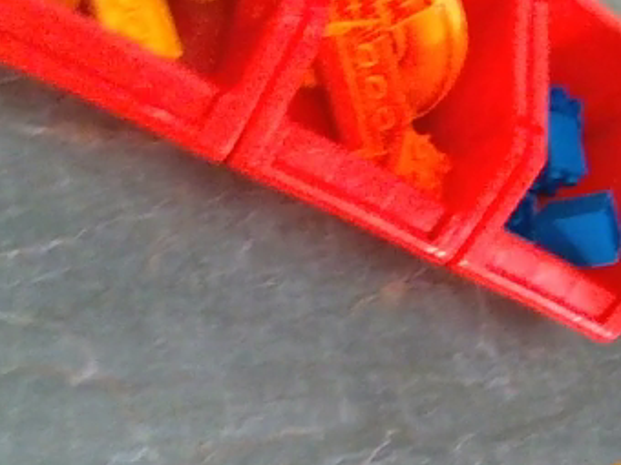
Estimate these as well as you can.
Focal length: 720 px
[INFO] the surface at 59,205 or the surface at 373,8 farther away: The surface at 373,8.
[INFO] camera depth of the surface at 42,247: 28 centimeters.
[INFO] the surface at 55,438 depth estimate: 26 centimeters.
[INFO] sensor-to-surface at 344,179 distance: 32 centimeters.
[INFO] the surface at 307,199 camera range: 32 centimeters.
